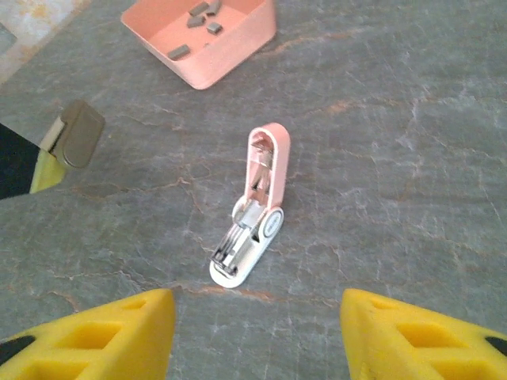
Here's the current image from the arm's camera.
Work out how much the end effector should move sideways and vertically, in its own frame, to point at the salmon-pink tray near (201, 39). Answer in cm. To line the gripper up with the salmon-pink tray near (201, 39) in its own frame, it should move 7 cm to the left and 7 cm up.
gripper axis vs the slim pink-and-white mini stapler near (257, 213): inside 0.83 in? No.
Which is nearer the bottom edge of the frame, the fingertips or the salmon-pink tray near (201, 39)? The fingertips are closer to the bottom edge than the salmon-pink tray near (201, 39).
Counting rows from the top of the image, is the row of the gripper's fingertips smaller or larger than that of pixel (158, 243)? The row number is larger for the gripper's fingertips.
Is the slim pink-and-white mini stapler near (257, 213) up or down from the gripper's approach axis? To aim directly at the slim pink-and-white mini stapler near (257, 213), the end effector must shift, in its own frame, down.
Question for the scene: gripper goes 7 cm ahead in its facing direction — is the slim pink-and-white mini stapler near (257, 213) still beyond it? Yes.
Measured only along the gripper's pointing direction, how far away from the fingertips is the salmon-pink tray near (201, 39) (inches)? 14 in along the approach axis.
